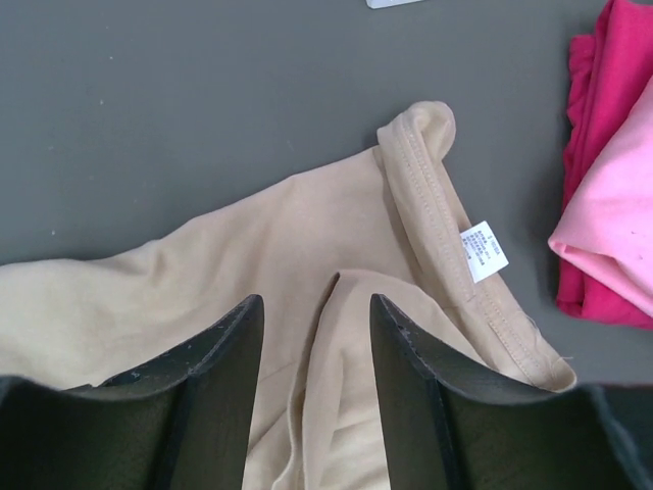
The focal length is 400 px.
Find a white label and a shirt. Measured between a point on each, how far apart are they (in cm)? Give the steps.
White label: at (482, 250), depth ≈ 23.4 cm
Shirt: at (204, 276), depth ≈ 22.4 cm
Difference in the image plane ≈ 16.0 cm
Depth difference = 23.4 - 22.4 = 1.0 cm
Straight-line distance = sqrt(difference in the image plane^2 + depth difference^2) = sqrt(16.0^2 + 1.0^2) = 16.0 cm
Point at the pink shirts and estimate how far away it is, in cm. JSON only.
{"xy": [612, 204], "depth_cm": 21.3}
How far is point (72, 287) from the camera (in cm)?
21.6
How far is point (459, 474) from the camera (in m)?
0.06
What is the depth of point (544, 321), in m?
0.25
